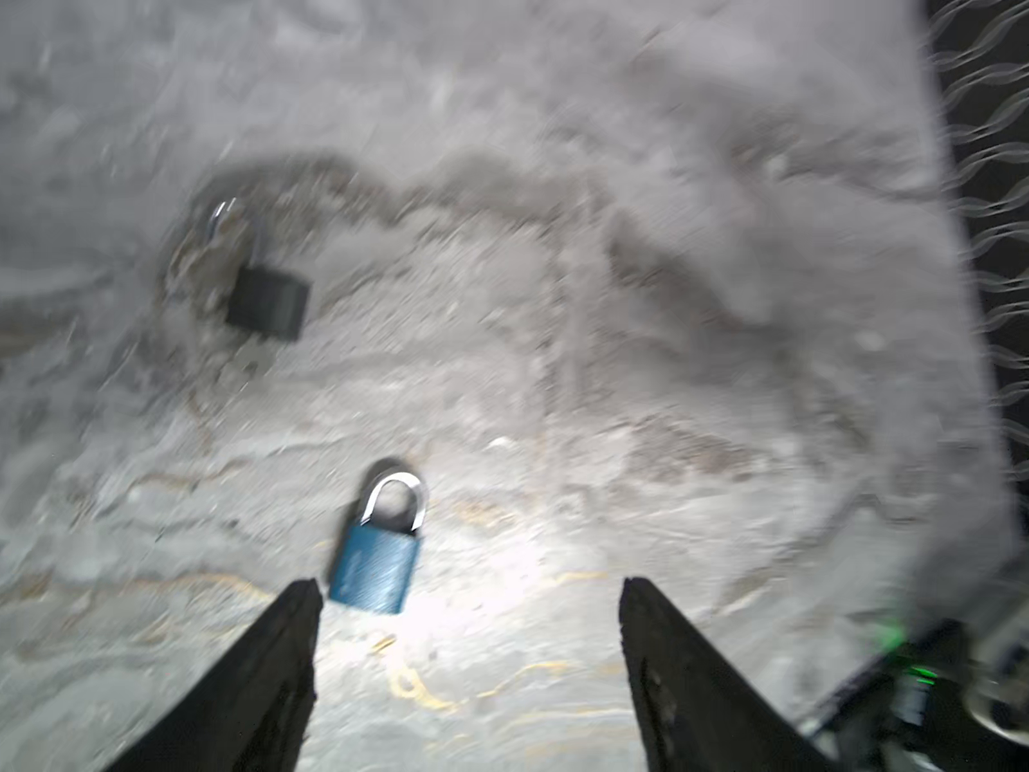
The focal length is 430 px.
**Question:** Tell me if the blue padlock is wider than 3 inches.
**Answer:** no

